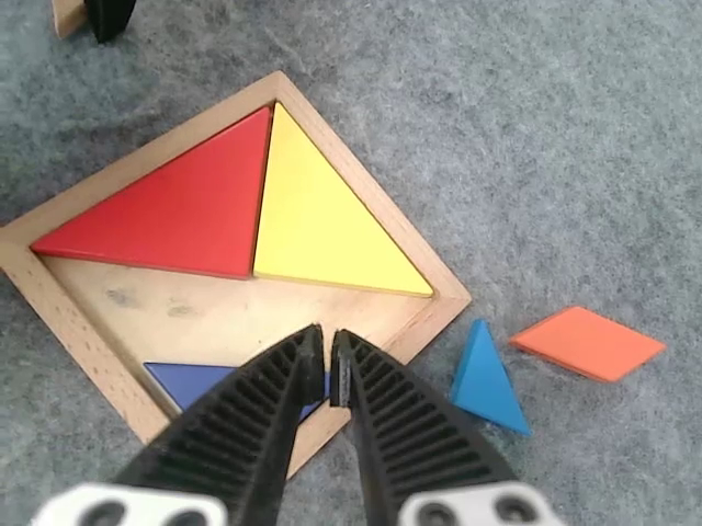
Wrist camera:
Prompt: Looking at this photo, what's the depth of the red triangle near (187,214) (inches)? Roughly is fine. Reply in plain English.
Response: The red triangle near (187,214) lies at roughly 7 inches from the camera.

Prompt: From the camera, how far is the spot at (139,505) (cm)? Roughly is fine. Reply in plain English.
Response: The depth of the spot at (139,505) is 7 centimeters.

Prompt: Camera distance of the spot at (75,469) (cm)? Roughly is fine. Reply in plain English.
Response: The range from the camera to the spot at (75,469) is 15 centimeters.

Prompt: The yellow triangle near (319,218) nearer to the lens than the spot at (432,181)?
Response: yes

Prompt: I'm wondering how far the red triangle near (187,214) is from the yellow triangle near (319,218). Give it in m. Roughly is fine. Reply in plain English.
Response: Measured in 3D, the distance from the yellow triangle near (319,218) to the red triangle near (187,214) is 0.05 meters.

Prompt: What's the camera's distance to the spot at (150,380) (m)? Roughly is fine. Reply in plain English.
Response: From where the picture was taken, the spot at (150,380) is about 0.16 meters away.

